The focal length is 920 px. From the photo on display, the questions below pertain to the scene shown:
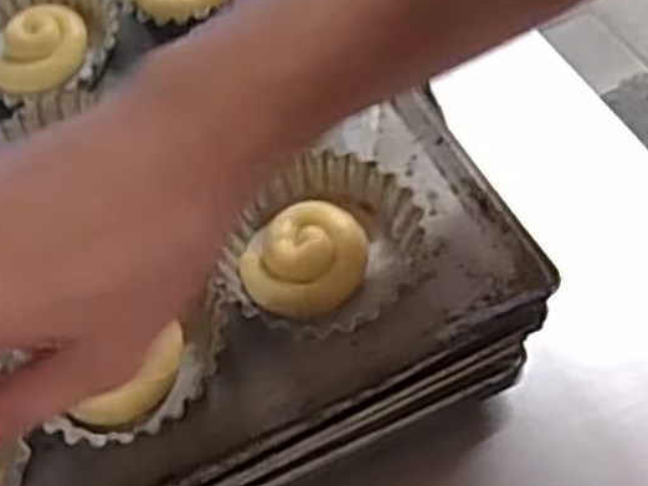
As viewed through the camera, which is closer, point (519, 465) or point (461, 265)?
point (461, 265)

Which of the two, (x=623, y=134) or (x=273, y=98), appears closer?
(x=273, y=98)

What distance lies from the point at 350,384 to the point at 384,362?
0.061 feet

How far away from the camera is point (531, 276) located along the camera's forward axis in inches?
17.35

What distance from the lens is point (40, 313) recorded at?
273 millimetres

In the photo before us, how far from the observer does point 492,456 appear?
506 mm

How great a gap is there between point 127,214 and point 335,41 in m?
0.09

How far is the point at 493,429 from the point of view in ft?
1.69

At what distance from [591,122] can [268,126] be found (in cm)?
39.7

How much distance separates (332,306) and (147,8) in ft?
0.73

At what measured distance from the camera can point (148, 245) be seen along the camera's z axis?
11.04 inches

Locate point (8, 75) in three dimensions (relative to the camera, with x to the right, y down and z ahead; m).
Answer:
(-0.186, -0.098, 0.521)

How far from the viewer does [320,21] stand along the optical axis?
301 millimetres

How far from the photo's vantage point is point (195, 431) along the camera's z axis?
1.340 ft

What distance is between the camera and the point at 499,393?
1.717ft

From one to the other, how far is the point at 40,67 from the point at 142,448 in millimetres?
238

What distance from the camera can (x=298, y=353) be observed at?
0.43 m

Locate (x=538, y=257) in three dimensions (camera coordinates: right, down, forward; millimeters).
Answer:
(100, 6, 446)

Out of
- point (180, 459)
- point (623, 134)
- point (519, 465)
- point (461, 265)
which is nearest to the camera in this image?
point (180, 459)

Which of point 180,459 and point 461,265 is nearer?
point 180,459

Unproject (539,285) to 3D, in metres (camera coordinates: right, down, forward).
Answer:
(0.098, 0.018, 0.439)

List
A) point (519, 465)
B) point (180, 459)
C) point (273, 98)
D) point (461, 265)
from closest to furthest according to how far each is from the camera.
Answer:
point (273, 98), point (180, 459), point (461, 265), point (519, 465)

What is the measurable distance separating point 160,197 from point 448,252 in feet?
0.67
